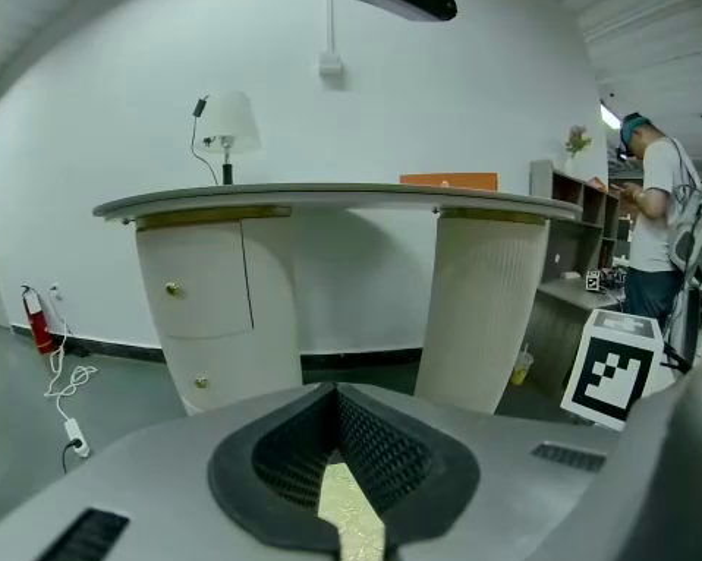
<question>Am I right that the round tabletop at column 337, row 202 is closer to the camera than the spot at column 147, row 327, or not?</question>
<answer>yes</answer>
